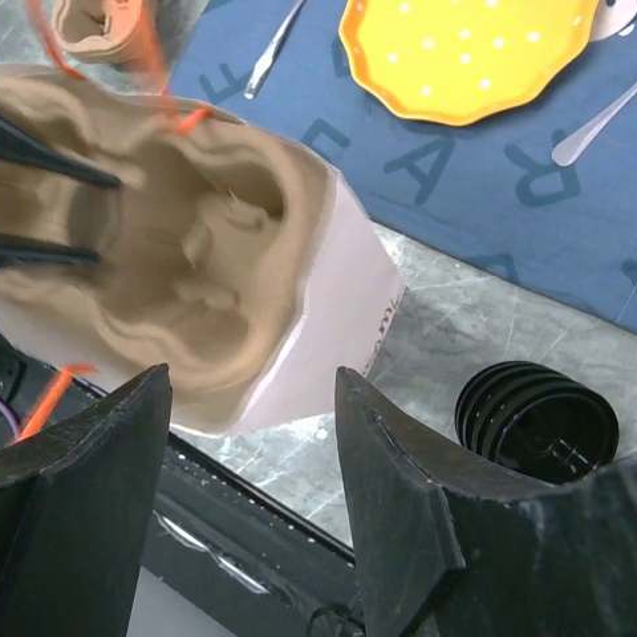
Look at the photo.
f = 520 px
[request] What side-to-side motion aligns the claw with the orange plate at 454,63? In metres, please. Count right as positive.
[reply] 0.156
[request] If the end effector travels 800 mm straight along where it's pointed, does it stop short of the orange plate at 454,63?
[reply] Nope
